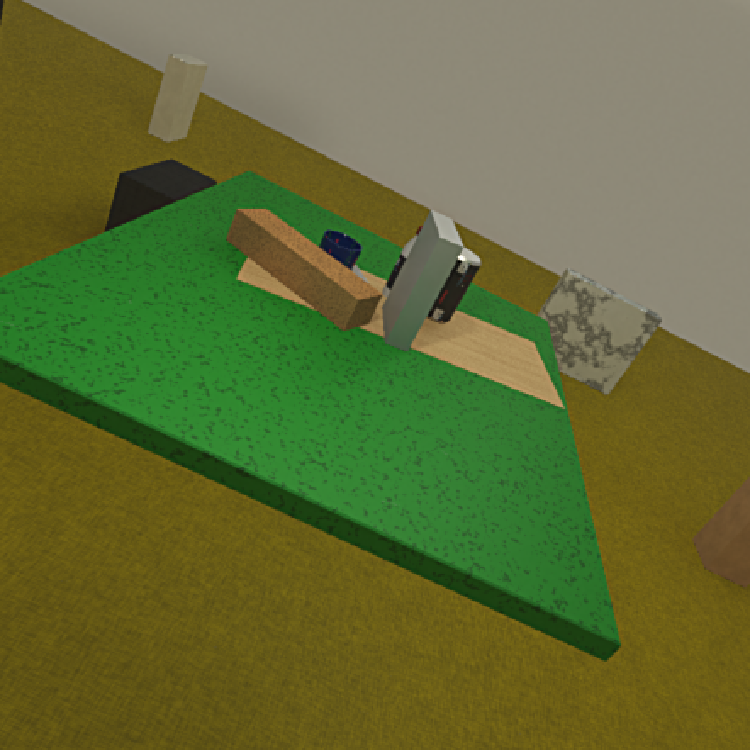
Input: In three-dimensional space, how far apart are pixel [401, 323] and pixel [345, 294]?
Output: 9.0 centimetres
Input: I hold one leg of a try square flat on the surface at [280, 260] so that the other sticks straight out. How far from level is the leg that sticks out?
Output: 0°
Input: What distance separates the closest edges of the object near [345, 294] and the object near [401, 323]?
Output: 2.5 centimetres
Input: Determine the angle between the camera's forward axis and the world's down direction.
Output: 61°
